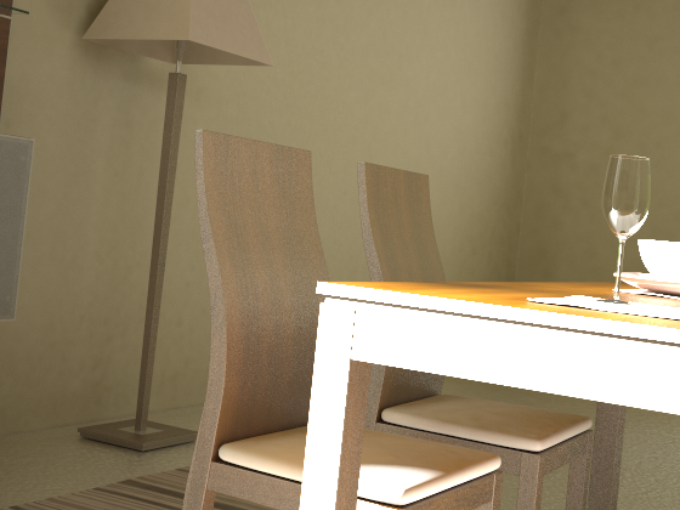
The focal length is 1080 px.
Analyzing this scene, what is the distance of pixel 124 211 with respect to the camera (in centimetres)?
434

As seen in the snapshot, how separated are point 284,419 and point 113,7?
2.32 m

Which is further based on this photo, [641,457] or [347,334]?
[641,457]

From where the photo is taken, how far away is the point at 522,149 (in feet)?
25.3

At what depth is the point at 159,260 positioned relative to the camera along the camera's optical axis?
159 inches

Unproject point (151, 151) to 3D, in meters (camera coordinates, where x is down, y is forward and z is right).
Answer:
(-0.42, 4.43, -0.76)

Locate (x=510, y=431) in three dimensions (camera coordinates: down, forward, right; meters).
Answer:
(0.37, 2.26, 0.36)

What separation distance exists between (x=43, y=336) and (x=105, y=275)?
36cm

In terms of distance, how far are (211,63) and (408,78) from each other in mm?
2114

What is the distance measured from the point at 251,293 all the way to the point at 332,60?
365cm

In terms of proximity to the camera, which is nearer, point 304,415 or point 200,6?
point 304,415

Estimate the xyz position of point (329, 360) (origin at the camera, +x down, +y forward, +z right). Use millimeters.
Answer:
(148, 1539, -14)

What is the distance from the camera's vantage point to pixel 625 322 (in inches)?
51.5

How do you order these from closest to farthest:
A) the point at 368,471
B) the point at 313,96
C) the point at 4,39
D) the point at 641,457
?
the point at 368,471
the point at 4,39
the point at 641,457
the point at 313,96

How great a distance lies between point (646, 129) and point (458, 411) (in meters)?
5.42

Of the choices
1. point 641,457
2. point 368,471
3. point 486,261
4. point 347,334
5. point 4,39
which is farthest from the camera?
point 486,261

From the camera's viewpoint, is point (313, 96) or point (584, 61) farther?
point (584, 61)

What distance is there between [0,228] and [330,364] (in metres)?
2.08

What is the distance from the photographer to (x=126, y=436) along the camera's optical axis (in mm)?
3959

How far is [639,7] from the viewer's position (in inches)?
291

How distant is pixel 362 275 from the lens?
19.5 ft

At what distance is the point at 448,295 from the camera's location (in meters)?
1.51

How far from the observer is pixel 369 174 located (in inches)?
97.1
